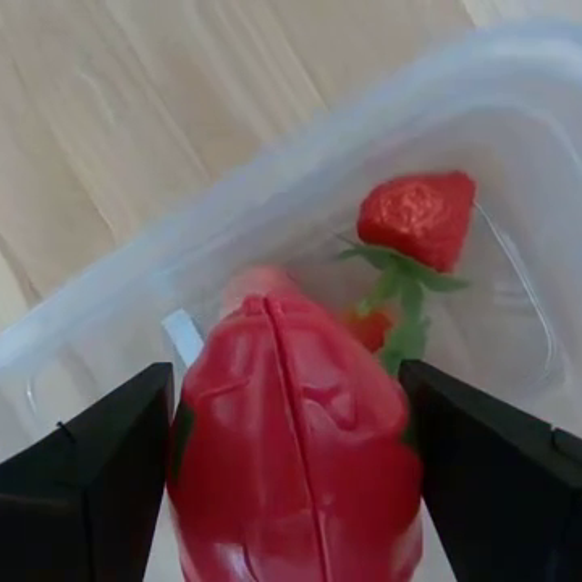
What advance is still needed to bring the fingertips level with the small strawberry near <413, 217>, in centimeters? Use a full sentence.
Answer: The axial distance from the jaws to the small strawberry near <413, 217> is 4.3 centimeters.
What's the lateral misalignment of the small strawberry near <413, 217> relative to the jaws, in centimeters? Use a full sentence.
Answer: The lateral move that lines the hand up with the small strawberry near <413, 217> is 3.7 centimeters right.
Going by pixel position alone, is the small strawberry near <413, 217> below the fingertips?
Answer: No.
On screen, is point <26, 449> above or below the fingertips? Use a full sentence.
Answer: Point <26, 449> appears below the fingertips in the shot.
